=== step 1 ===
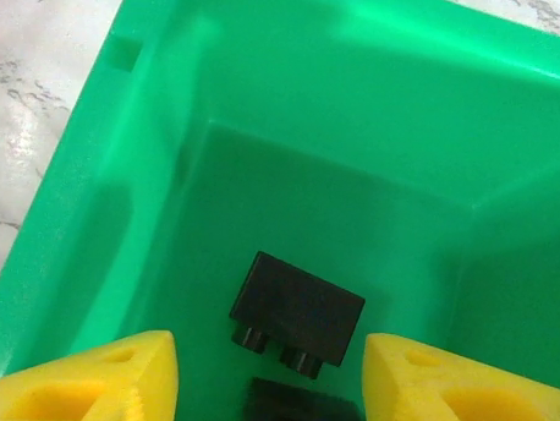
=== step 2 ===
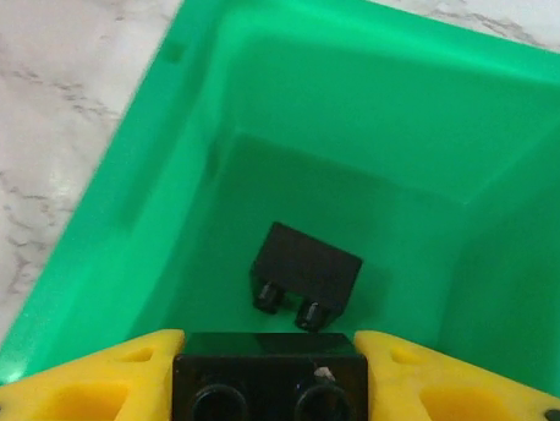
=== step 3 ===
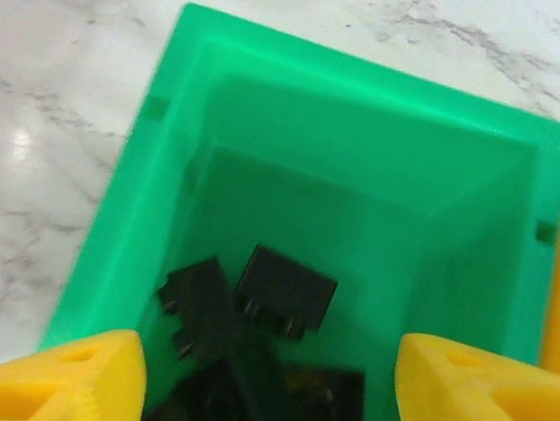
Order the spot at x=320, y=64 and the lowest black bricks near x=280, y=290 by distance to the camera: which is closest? Looking at the spot at x=320, y=64 and the lowest black bricks near x=280, y=290, the camera sits closer to the spot at x=320, y=64.
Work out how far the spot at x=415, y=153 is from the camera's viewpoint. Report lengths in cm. The scene depth at the spot at x=415, y=153 is 15.9 centimetres.
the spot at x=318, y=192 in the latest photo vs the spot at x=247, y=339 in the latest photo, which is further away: Of the spot at x=318, y=192 in the latest photo and the spot at x=247, y=339 in the latest photo, the more distant from the viewpoint is the spot at x=318, y=192 in the latest photo.
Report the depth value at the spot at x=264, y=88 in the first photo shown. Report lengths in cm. The distance between the lens and the spot at x=264, y=88 in the first photo shown is 13.3 centimetres.
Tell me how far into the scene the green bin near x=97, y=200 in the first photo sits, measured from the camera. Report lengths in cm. In camera coordinates, the green bin near x=97, y=200 in the first photo has a depth of 8.4 centimetres.
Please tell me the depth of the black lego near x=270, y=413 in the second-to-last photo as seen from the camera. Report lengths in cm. The z-distance from the camera to the black lego near x=270, y=413 in the second-to-last photo is 7.6 centimetres.
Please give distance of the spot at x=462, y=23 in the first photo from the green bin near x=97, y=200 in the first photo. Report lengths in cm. The actual distance between the spot at x=462, y=23 in the first photo and the green bin near x=97, y=200 in the first photo is close to 8.0 centimetres.
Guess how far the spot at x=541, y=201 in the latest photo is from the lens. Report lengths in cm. From where the picture was taken, the spot at x=541, y=201 in the latest photo is about 13.4 centimetres away.
